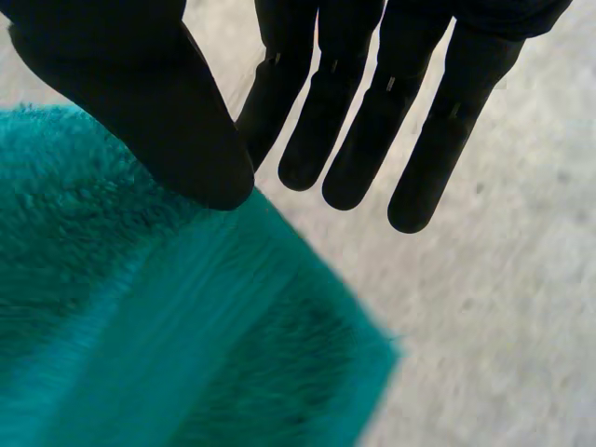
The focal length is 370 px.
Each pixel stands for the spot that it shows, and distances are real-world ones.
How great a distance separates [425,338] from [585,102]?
1.297 feet

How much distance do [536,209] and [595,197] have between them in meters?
0.074

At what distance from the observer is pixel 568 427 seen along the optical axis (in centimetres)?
38.2

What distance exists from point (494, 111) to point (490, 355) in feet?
1.070

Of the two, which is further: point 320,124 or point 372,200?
point 372,200

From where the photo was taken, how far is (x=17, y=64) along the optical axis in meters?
0.652

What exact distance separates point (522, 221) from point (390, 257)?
0.172m

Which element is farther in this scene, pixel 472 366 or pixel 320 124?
pixel 472 366

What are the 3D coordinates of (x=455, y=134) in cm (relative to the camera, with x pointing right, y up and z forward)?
(5.3, 2.8, 11.9)

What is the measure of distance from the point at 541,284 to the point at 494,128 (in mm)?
214

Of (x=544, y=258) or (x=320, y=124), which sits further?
(x=544, y=258)

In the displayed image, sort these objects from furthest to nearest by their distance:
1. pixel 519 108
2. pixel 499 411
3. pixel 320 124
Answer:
pixel 519 108, pixel 499 411, pixel 320 124

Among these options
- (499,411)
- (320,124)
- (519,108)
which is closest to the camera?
(320,124)

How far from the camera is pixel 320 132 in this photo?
137 mm

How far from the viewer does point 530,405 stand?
0.391 m

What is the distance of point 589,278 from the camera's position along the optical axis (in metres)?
0.426

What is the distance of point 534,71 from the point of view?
0.523 metres

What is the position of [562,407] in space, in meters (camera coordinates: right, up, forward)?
(0.286, -0.200, 0.388)

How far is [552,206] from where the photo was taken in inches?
18.04

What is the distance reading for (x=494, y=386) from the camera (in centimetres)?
40.1

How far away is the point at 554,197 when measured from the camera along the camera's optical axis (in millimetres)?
461

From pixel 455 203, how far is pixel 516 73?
228 millimetres

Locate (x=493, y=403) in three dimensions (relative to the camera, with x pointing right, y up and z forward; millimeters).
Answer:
(216, -200, 396)
